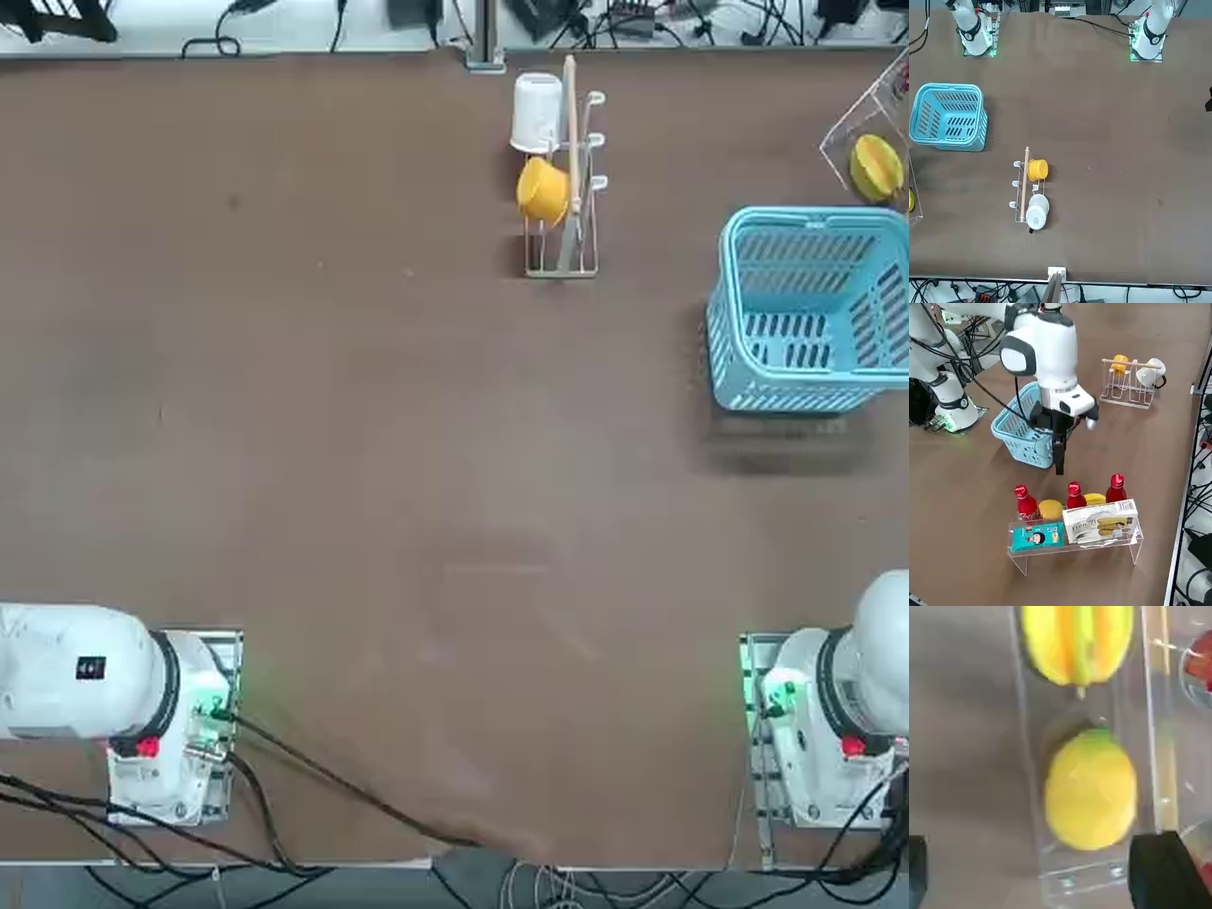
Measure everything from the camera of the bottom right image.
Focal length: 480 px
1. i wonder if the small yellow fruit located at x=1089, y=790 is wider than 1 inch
yes
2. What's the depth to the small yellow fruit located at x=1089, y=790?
12.4 inches
